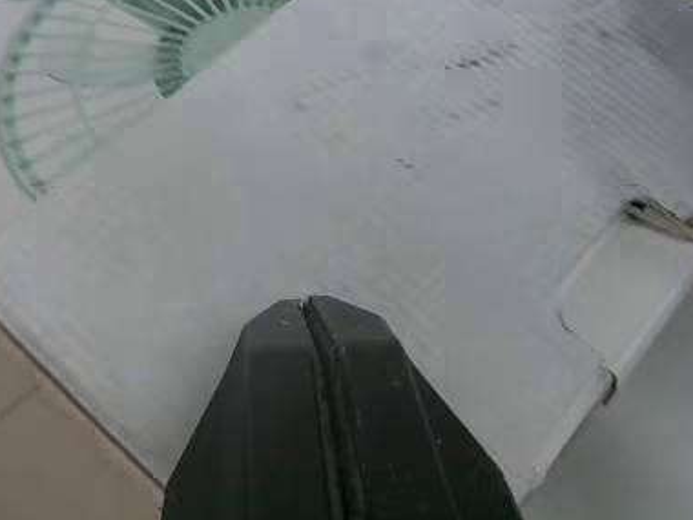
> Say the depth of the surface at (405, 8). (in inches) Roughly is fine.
around 6 inches
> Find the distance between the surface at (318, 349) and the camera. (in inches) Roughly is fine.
around 3 inches
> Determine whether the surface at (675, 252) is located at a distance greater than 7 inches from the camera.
no
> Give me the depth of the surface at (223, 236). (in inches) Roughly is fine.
around 5 inches
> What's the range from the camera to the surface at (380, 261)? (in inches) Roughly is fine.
around 5 inches
